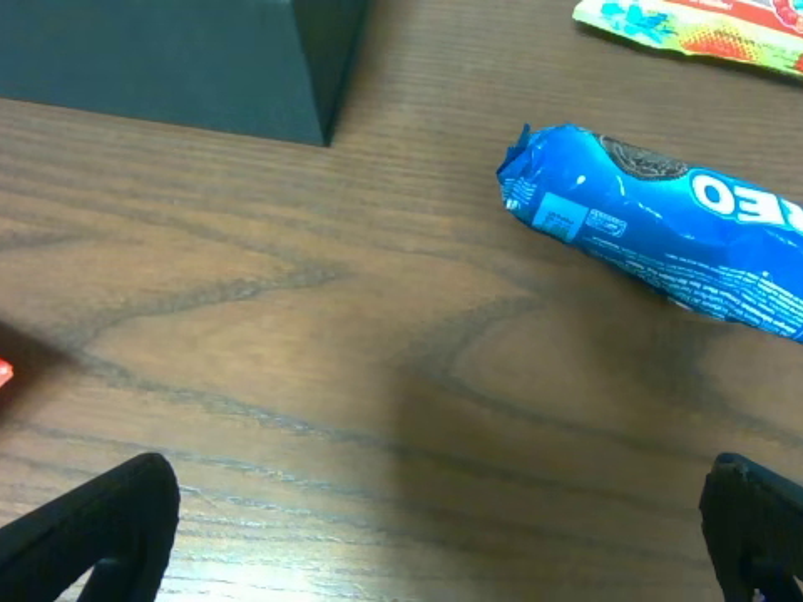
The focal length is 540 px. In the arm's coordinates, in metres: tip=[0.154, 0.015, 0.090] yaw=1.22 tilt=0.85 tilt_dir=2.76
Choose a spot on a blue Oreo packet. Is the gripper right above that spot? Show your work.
Blue Oreo packet: at (736, 251)
Going straight down, the gripper lands at: (425, 518)
Offset right in the picture ≈ 0.108 m
Offset up in the picture ≈ 0.087 m
Picture right, in the arm's axes = (cos(yaw), sin(yaw)) = (cos(1.22), sin(1.22)) = (0.344, 0.939)
Picture up, in the arm's axes = (-sin(yaw), cos(yaw)) = (-0.939, 0.344)
Move = offset right * picture right + offset up * picture up = 0.108 * (0.344, 0.939) + 0.087 * (-0.939, 0.344) = (-0.045, 0.131) m
New position = tip + move = (0.154, 0.015) + (-0.045, 0.131) = (0.109, 0.146) m
Length of the move = sqrt((-0.045)^2 + 0.131^2) = 0.139 m
Lined up (within 0.02 m)? 0.139 >= 0.02, so no
